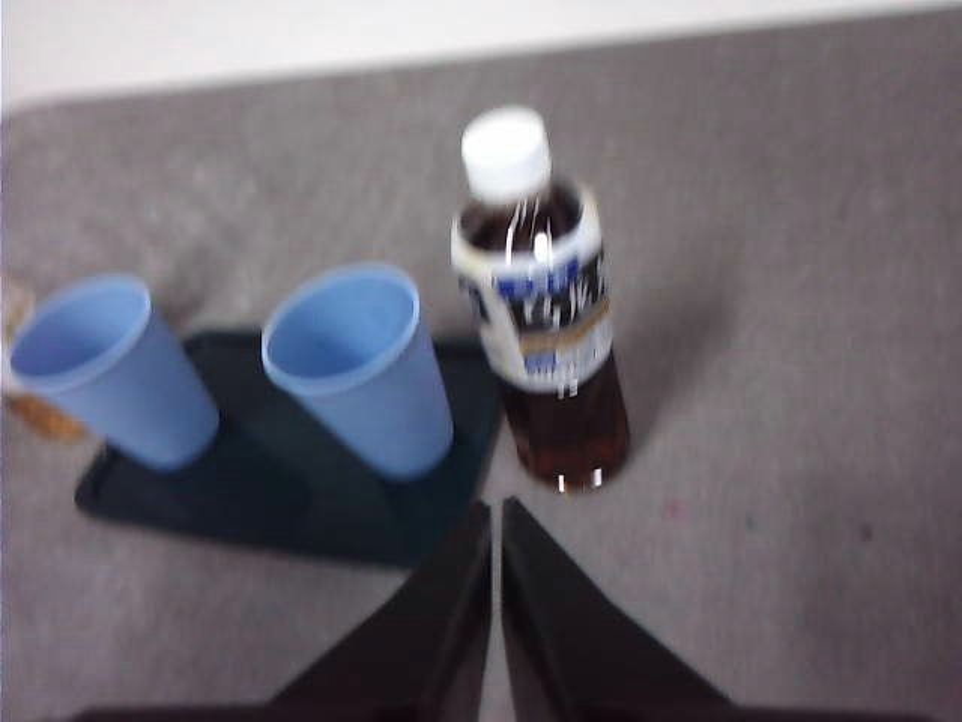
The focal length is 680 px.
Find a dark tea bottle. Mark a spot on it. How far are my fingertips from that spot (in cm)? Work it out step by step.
Where the fingertips would meet: pixel (498, 521), depth ~ 12.3 cm
Dark tea bottle: pixel (526, 236), depth ~ 25.0 cm
Forward = object depth - fingertip depth = 25.0 - 12.3 = 12.7 cm
Right of the fingertips ~ 1.2 cm
Down from the fingertips ~ -7.5 cm
Total distance = sqrt(forward**2 + right**2 + down**2) = sqrt(12.7**2 + 1.2**2 + (-7.5)**2) = 14.8 cm
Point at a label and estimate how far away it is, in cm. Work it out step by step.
Location: (538, 304)
Opposite edges: (474, 316), (605, 288)
Size in pixels = sqrt((605 - 474)**2 + (316 - 288)**2) = 134 px
Actual size ~ 5.5 cm
Depth = focal length * actual size / size in pixels = 680 * 5.5 / 134 = 27.9 cm
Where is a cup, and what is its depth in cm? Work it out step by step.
Location: (65, 364)
Opposite edges: (88, 426), (160, 318)
Size in pixels = sqrt((160 - 88)**2 + (426 - 318)**2) = 130 px
Actual size ~ 7.5 cm
Depth = focal length * actual size / size in pixels = 680 * 7.5 / 130 = 39.2 cm
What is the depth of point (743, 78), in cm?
58.9
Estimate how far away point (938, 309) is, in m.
0.400
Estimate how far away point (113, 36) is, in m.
0.815
